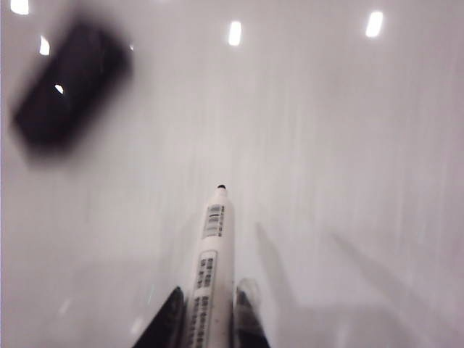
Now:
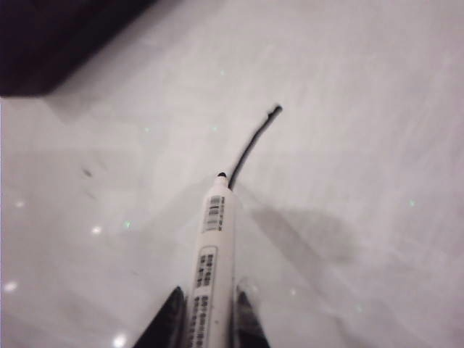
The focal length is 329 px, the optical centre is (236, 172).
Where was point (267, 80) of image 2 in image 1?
[184, 123]
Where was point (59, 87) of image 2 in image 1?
[70, 151]
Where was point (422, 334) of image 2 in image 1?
[316, 277]
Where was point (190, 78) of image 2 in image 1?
[142, 130]
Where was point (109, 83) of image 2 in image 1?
[98, 142]
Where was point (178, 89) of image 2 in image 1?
[137, 138]
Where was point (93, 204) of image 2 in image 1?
[95, 225]
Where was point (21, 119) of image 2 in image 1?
[48, 176]
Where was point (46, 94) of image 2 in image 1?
[62, 157]
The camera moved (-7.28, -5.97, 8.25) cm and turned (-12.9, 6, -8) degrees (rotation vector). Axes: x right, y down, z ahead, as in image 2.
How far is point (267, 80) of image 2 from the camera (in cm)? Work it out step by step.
Same point in image 1: (184, 123)
Lens distortion: small
Corrected for the turn = (184, 123) rotated by (12.9, -6, 8) degrees = (157, 31)
Disparity in x = 157 − 267 = -110 px
Pixels from centre = 157 − 236 = -79 px
Depth = (focal length × move right − pixels from centre × move ahead) / disparity = (329 × (-7.28) − (-79) × 8.25) / (-110) = (-2395.12 − (-651.75)) / (-110) = -1743.37 / (-110) = 15.8 cm
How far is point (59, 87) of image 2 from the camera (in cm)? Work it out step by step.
Same point in image 1: (70, 151)
Lens distortion: small
Corrected for the turn = (70, 151) rotated by (12.9, -6, 8) degrees = (25, 42)
Disparity in y = 42 − 87 = -45 px
Pixels from centre = 42 − 172 = -130 px
Depth = (focal length × move down − pixels from centre × move ahead) / disparity = (329 × (-5.97) − (-130) × 8.25) / (-45) = (-1964.13 − (-1072.5)) / (-45) = -891.63 / (-45) = 19.8 cm
